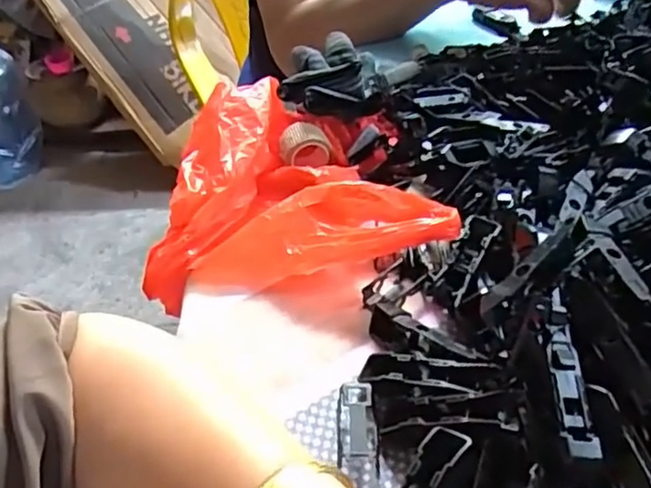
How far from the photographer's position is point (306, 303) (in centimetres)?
37.5

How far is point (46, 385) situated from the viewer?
250 mm

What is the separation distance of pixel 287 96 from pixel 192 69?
91.5 cm

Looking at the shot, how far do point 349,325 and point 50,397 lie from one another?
164 mm

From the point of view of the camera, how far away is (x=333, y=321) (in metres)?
0.361

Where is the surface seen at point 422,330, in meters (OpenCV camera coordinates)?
(0.049, 0.043, 0.330)

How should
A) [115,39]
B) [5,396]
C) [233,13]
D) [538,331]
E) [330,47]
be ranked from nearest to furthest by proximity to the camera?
[5,396] → [538,331] → [330,47] → [233,13] → [115,39]

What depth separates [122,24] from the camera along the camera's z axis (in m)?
2.030

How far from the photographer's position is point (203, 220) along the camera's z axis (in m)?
0.420

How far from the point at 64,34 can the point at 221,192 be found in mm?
1955

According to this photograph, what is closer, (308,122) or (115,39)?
(308,122)

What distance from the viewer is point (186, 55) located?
131.3cm

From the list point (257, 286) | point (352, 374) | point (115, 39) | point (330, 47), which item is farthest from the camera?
point (115, 39)

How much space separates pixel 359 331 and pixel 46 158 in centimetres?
226.3

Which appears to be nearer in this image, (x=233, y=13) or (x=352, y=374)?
(x=352, y=374)

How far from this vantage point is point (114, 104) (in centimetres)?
213.5

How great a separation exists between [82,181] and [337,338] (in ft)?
7.075

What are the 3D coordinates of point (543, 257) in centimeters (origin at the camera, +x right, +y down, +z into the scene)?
(9.7, 0.5, 29.1)

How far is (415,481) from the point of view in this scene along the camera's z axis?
0.270 m

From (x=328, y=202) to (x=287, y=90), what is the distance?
12.0 centimetres

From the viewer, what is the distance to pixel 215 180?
425 mm

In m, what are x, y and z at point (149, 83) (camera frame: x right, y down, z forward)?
(-0.579, -0.528, 2.028)

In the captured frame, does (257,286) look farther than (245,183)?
No
